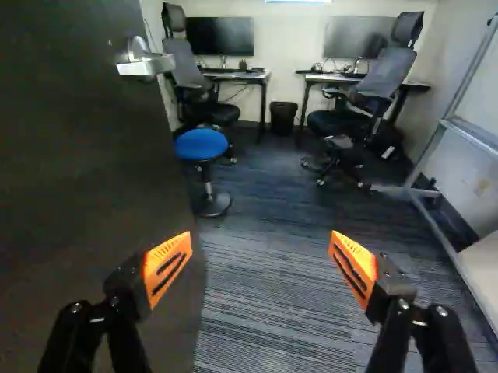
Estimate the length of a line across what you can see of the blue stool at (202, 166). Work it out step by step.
Actual span ≈ 59.4 cm
Opposite edges: (201, 129), (204, 216)
Apparent span = √((204 - 201)² + (216 - 129)²) = 87 px
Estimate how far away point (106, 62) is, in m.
0.29
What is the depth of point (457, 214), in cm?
134.1
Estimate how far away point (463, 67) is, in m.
1.44
